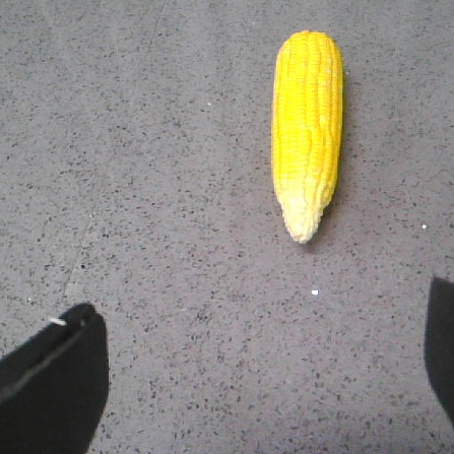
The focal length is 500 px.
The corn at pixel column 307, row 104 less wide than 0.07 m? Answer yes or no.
yes
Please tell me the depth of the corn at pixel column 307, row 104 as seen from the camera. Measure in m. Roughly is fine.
0.33
